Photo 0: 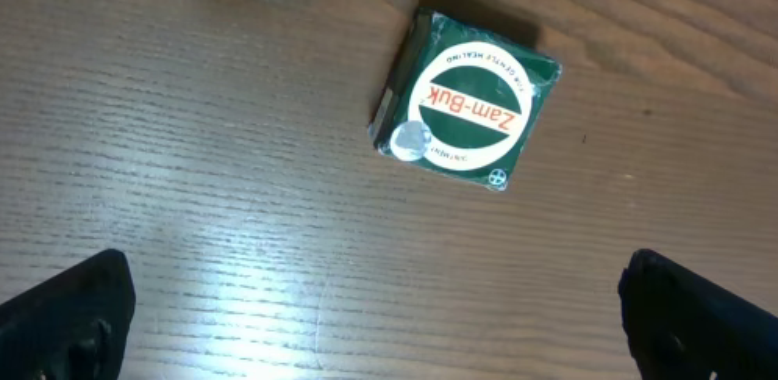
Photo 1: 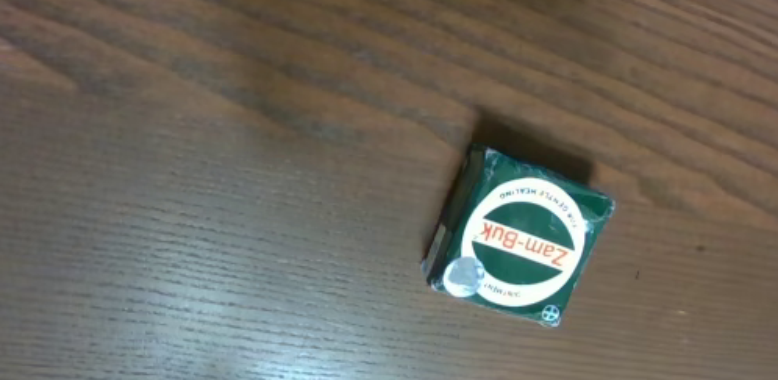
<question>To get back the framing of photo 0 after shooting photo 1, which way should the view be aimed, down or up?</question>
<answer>down</answer>
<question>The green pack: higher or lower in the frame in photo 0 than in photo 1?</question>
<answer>higher</answer>
